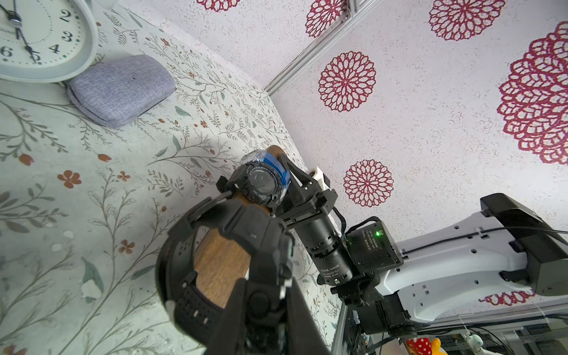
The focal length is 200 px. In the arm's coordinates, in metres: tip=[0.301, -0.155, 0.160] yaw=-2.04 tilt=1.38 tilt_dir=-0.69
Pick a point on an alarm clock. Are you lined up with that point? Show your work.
Alarm clock: pixel (48, 30)
Where the gripper would land if lowered straight down: (134, 336)
Gap right in the image ≈ -0.177 m
Gap up in the image ≈ 0.163 m
Image right, in the arm's axes = (cos(yaw), sin(yaw)) = (cos(-2.04), sin(-2.04)) = (-0.452, -0.892)
Image up, in the arm's axes = (-sin(yaw), cos(yaw)) = (0.892, -0.452)
Move = gap right × image right + gap up × image up = -0.177 × (-0.452, -0.892) + 0.163 × (0.892, -0.452) = (0.225, 0.084) m
Goal = tip + move = (0.301, -0.155) + (0.225, 0.084) = (0.526, -0.071) m
Length of the move = √(0.225² + 0.084²) = 0.240 m
Lined up (within 0.02 m)? 0.240 ≥ 0.02, so no
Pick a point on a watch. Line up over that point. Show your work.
Watch: pixel (261, 178)
Where the gripper would land if lowered straight down: (134, 336)
Gap right in the image ≈ 0.037 m
Gap up in the image ≈ 0.133 m
Image right, in the arm's axes = (cos(yaw), sin(yaw)) = (cos(-2.04), sin(-2.04)) = (-0.452, -0.892)
Image up, in the arm's axes = (-sin(yaw), cos(yaw)) = (0.892, -0.452)
Move = gap right × image right + gap up × image up = 0.037 × (-0.452, -0.892) + 0.133 × (0.892, -0.452) = (0.102, -0.093) m
Goal = tip + move = (0.301, -0.155) + (0.102, -0.093) = (0.403, -0.248) m
Length of the move = √(0.102² + (-0.093)²) = 0.138 m
Lined up to begin with (within 0.02 m)? 0.138 ≥ 0.02, so no
